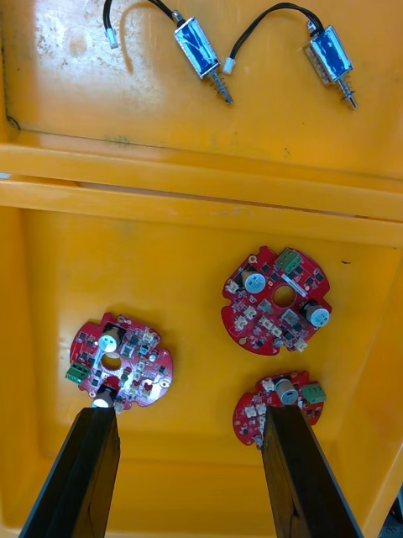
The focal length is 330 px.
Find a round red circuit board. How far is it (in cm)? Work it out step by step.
Location: (130, 361)
Opposite edges: (75, 337), (167, 388)
Apparent size = sqrt((167 - 75)^2 + (388 - 337)^2) = 105 px
True size ≈ 9.2 cm
Distance = focal length * true size / apparent size = 330 * 9.2 / 105 = 28.9 cm
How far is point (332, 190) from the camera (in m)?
0.182
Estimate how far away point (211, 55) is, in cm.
20.1
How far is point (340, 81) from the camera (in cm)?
21.2
